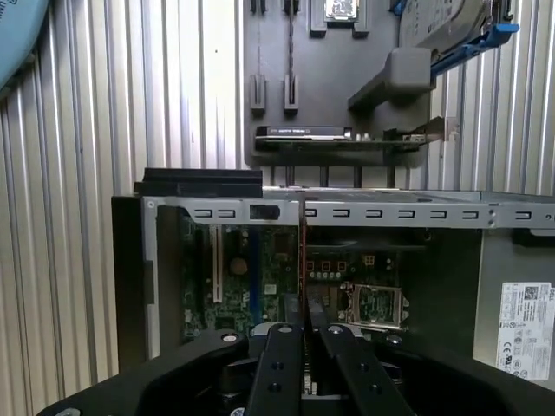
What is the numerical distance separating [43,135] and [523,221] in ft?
1.516

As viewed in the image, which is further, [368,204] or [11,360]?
[11,360]

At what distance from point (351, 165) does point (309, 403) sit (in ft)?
1.109

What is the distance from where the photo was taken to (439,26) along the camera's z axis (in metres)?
0.288

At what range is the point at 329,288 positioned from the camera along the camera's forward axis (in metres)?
0.396

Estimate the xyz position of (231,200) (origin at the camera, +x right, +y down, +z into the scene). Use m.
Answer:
(-0.030, -0.007, 0.224)

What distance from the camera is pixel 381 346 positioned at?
103mm

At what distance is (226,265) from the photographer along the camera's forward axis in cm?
38.9

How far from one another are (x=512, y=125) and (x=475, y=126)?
0.045 metres

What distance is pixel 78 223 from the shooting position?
39.0 cm

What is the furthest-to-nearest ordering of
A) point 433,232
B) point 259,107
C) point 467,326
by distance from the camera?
point 259,107, point 433,232, point 467,326

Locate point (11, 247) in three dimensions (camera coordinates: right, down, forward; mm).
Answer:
(-308, 41, 391)

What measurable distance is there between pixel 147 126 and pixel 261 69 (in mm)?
140

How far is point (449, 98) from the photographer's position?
38.9 cm

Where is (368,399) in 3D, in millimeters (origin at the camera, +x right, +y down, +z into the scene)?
(19, 40, 72)

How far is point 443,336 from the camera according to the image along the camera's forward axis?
0.302 metres

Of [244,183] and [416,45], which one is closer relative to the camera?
[244,183]

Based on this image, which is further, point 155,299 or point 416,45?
point 416,45

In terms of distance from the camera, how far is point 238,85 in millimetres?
379

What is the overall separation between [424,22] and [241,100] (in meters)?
0.195

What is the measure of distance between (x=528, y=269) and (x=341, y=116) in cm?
22.7

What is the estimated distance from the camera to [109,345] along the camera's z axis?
408mm

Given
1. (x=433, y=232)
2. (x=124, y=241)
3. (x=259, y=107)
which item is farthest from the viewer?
(x=259, y=107)
